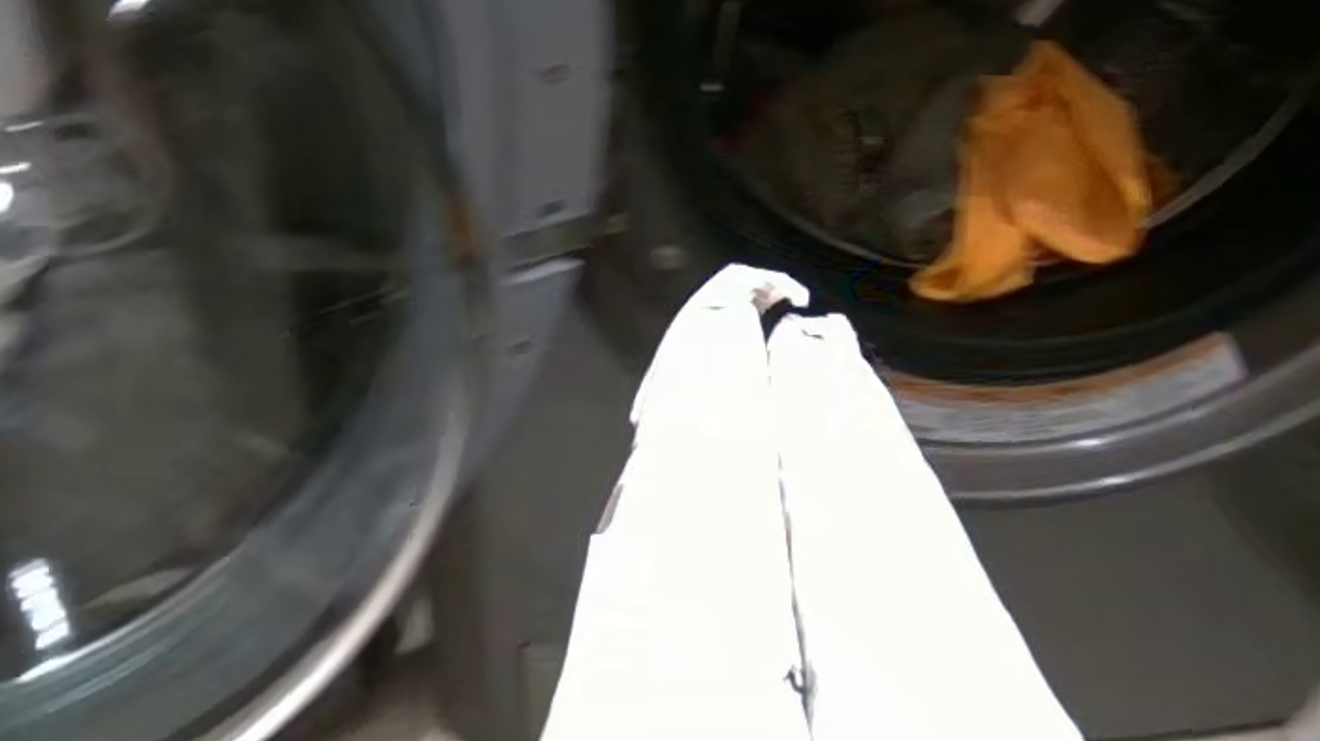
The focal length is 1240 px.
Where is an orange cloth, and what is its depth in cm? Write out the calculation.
Position in the image: (1044, 173)
Endpoints: (1019, 288), (1091, 73)
Size in the image = sqrt((1091 - 1019)^2 + (288 - 73)^2) = 227 px
Actual size: about 13.7 cm
Distance from the camera = focal length * actual size / size in the image = 1240 * 13.7 / 227 = 74.8 cm
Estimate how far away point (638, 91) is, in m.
0.577
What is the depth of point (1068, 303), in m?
0.738
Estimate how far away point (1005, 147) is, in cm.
74.7
